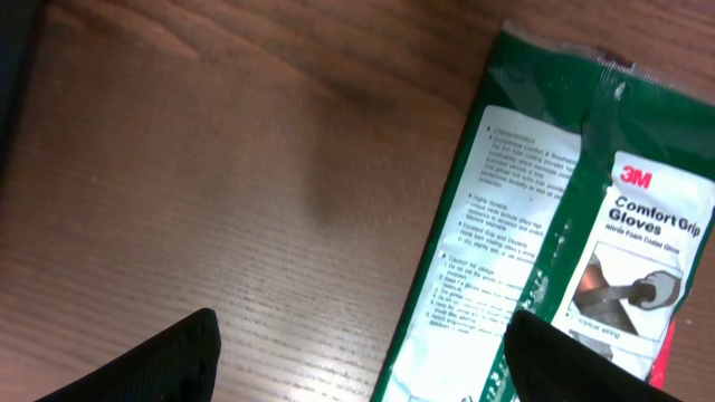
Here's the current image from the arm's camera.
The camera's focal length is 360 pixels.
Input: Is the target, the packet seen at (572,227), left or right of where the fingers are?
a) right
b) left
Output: a
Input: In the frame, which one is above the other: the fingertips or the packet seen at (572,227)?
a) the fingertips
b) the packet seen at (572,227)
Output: b
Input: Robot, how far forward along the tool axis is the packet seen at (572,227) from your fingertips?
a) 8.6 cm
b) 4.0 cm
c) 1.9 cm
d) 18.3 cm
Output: a
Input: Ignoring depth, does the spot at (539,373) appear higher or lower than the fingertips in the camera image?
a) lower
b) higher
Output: a
